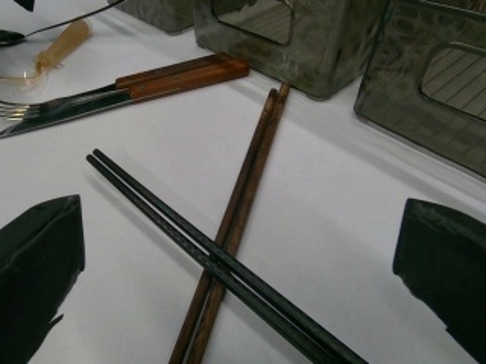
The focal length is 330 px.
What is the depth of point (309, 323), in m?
0.131
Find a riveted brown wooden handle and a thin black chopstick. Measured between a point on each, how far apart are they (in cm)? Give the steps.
Riveted brown wooden handle: pixel (228, 70), depth ≈ 26.3 cm
Thin black chopstick: pixel (298, 328), depth ≈ 13.2 cm
Gap in the image plane ≈ 14.9 cm
Depth gap = 26.3 − 13.2 = 13.1 cm
Total distance = √(gap in the image plane² + depth gap²) = √(14.9² + 13.1²) = 19.8 cm
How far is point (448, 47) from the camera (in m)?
0.158
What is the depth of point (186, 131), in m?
0.229
